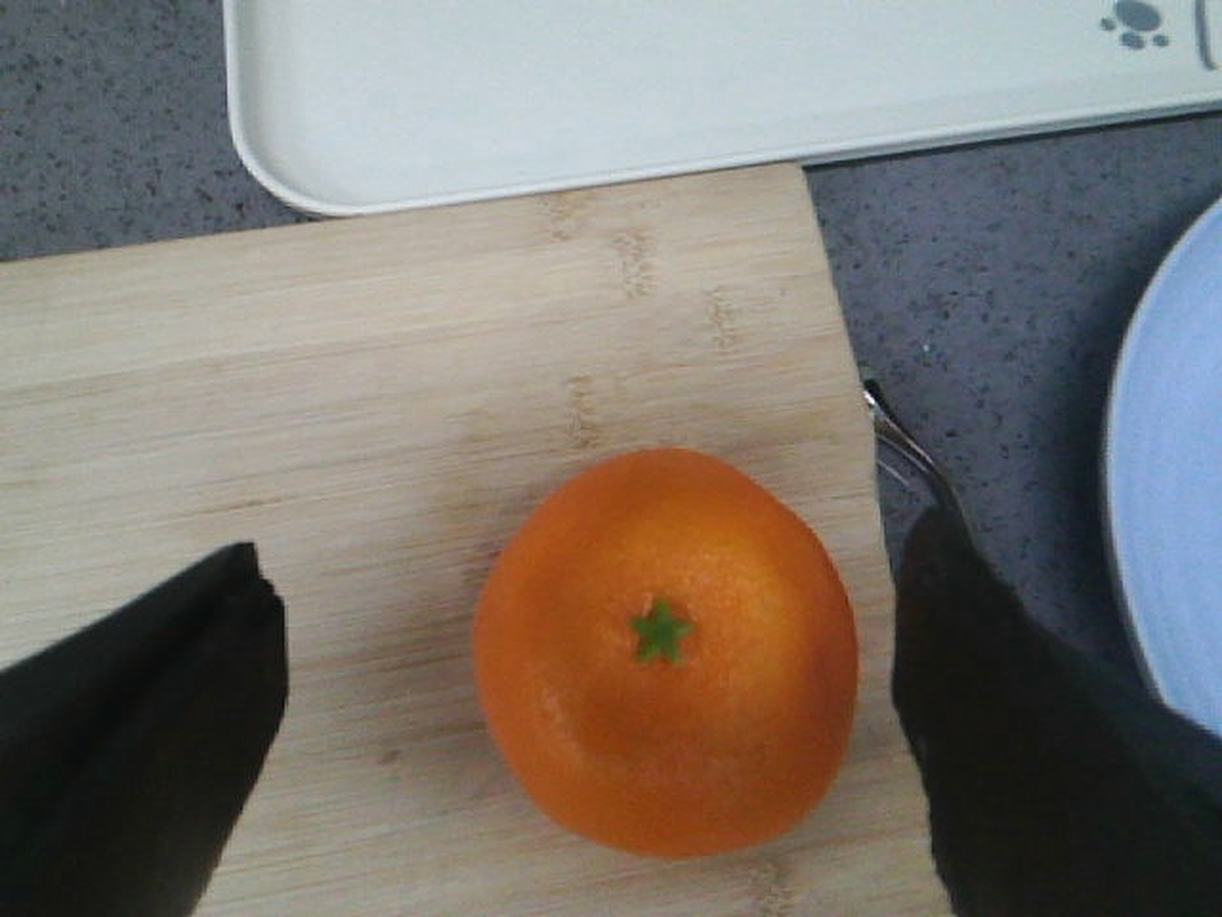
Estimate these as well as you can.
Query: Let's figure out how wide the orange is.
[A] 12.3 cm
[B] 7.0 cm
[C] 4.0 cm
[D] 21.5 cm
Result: [B] 7.0 cm
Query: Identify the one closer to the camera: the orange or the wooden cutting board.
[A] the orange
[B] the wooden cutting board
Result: [A] the orange
